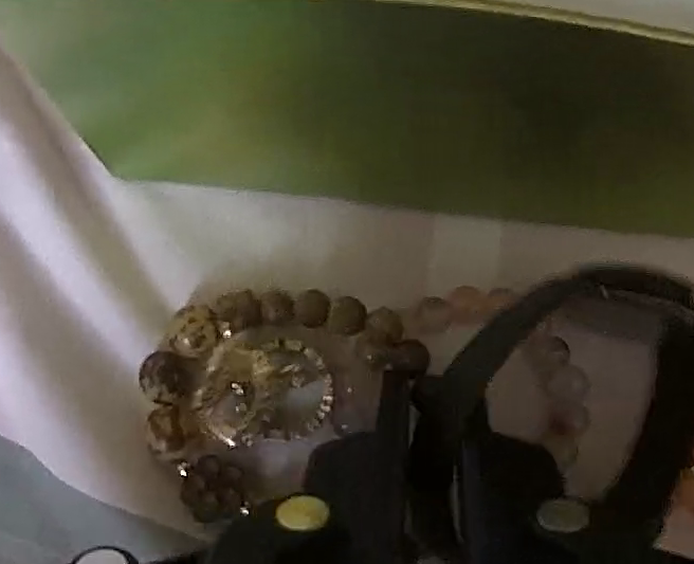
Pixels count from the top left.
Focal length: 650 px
Prompt: How much more remote from the camera is point x=105, y=340 than point x=202, y=11? [cm] Reply in plain English.
Response: Measured from the camera, point x=105, y=340 sits behind point x=202, y=11 by 5.6 centimeters.

Prompt: How far into the scene is point x=620, y=374, counting from the camera? [cm] Reply in plain English.
Response: From where the picture was taken, point x=620, y=374 is about 13.4 centimeters away.

Prompt: Which one is farther, camera-wise: point x=359, y=83 or point x=5, y=91? Reply in plain English.
Response: Between point x=359, y=83 and point x=5, y=91, the one lying at greater depth is point x=5, y=91.

